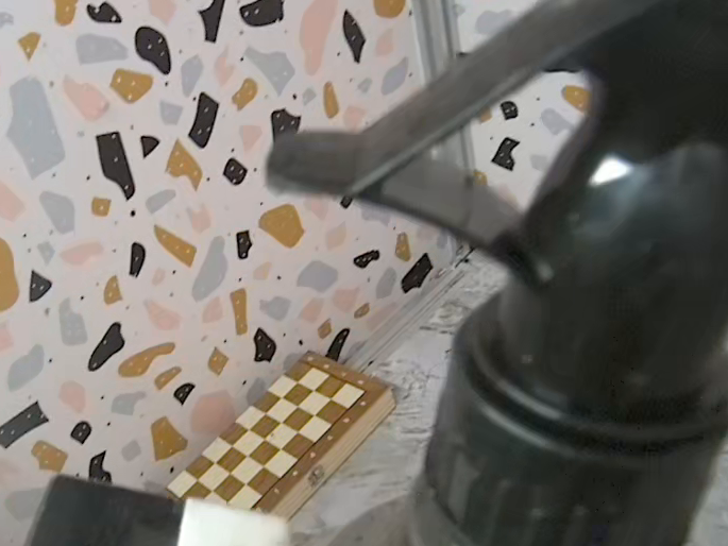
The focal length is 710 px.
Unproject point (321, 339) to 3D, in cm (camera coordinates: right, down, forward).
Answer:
(-5.6, 7.8, 87.8)

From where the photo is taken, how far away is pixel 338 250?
863 mm

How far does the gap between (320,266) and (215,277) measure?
14.6 centimetres

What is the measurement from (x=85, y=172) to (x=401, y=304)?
468 mm

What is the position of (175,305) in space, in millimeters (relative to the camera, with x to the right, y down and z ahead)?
(-194, 31, 715)

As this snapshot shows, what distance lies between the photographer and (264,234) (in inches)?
30.74

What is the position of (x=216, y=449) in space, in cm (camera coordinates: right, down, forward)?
(-15.7, 17.5, 72.9)

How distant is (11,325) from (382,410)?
37.7 cm

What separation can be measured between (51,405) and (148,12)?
33.9cm

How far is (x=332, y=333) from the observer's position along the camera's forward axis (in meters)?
0.887

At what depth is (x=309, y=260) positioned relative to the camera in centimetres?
83.6

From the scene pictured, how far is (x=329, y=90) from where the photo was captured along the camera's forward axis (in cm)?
80.3

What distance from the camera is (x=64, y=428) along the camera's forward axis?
2.114 ft

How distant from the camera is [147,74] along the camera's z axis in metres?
0.648

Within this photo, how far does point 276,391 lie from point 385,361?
5.04 inches

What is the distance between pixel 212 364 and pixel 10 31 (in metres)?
0.359

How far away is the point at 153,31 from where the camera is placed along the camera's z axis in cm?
64.6

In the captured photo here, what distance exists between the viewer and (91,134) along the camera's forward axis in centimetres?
61.9
